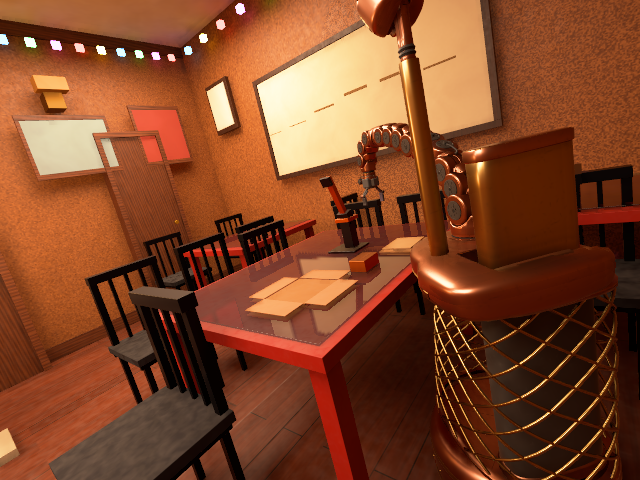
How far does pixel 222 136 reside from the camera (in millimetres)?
4345

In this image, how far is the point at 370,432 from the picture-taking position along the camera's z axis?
57.47 inches

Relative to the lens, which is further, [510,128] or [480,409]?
[510,128]

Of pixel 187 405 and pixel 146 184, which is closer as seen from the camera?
pixel 187 405

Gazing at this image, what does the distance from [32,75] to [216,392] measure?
3.553 m

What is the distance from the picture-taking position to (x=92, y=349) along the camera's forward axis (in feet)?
10.622

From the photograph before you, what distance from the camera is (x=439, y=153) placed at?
105.6 centimetres

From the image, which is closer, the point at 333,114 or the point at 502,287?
the point at 502,287

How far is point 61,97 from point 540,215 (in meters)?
4.101

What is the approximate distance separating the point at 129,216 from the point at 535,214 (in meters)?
3.897

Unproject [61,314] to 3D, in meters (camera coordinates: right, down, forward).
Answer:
(-2.591, 0.747, 3.227)

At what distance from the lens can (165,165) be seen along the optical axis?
392.3cm

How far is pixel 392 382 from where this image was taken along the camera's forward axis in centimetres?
174.8

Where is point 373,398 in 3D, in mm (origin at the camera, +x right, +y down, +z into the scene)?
(276, 819, 1664)

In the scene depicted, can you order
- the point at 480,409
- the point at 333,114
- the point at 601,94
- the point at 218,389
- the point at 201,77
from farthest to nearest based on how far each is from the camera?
the point at 201,77
the point at 333,114
the point at 601,94
the point at 480,409
the point at 218,389

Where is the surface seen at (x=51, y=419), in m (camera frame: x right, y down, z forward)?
(-1.809, 1.210, 2.170)

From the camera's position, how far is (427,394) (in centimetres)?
160.4

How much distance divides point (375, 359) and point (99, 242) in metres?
3.219

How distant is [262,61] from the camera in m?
3.564

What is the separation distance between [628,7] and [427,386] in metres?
2.440

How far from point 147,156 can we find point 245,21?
1.883m

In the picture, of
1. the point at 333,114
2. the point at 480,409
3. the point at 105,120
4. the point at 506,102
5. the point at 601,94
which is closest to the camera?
the point at 480,409

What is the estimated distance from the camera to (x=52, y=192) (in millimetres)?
3220
